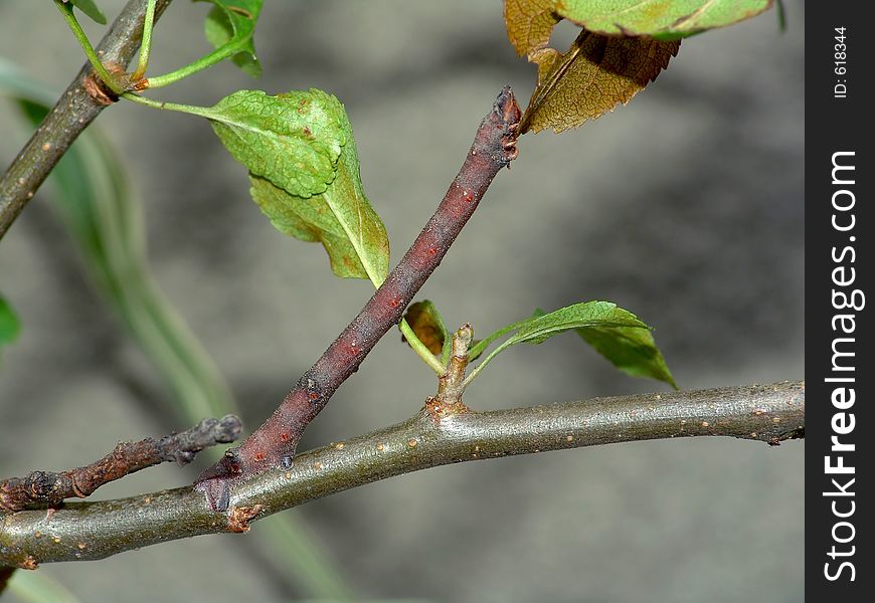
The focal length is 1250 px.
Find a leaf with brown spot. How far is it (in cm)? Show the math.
Pixel: (590, 78)
Edge pixels: (522, 119), (679, 40)
Span in pixels = sqrt((679 - 522)^2 + (119 - 40)^2) = 176 px
Actual span: about 1.4 cm
Distance from the camera = focal length * actual span / span in pixels = 1250 * 1.4 / 176 = 9.9 cm
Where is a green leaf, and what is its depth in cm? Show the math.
Pixel: (595, 332)
Edge pixels: (473, 348), (654, 344)
Span in pixels = sqrt((654 - 473)^2 + (348 - 344)^2) = 181 px
Actual span: about 1.7 cm
Distance from the camera = focal length * actual span / span in pixels = 1250 * 1.7 / 181 = 11.7 cm
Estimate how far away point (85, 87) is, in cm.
11.1
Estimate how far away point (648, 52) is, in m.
0.102
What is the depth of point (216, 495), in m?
0.106
